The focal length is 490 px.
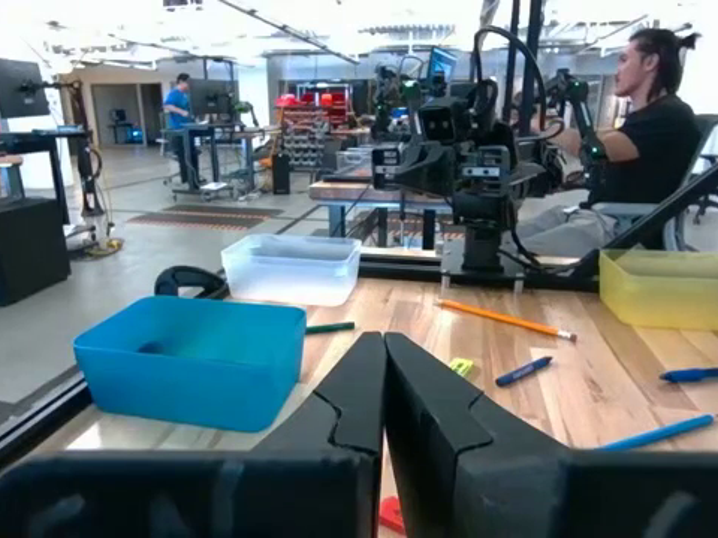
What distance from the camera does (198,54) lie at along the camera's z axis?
4744mm

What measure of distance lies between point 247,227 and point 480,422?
180.91 inches

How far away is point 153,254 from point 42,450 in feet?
12.222

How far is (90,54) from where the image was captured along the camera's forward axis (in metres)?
4.507

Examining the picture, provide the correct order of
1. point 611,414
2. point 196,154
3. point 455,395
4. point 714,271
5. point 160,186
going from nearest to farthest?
1. point 455,395
2. point 611,414
3. point 714,271
4. point 196,154
5. point 160,186

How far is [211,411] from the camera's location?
1.325 feet

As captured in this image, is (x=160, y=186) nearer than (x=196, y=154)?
No

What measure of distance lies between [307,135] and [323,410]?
533.5 cm

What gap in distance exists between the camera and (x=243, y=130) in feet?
16.707

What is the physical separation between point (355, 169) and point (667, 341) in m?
1.590

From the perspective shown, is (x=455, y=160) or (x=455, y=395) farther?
(x=455, y=160)

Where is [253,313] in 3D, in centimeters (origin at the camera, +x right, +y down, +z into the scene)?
(-11.2, 4.6, 50.8)

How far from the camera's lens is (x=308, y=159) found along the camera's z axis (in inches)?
208.55

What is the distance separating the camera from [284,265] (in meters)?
0.668

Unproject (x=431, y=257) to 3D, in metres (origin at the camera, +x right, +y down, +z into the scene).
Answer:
(0.122, -0.019, 0.829)

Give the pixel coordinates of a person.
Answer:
[642,120]

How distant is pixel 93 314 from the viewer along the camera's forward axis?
2.759 metres

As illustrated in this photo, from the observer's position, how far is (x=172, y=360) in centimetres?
39.4
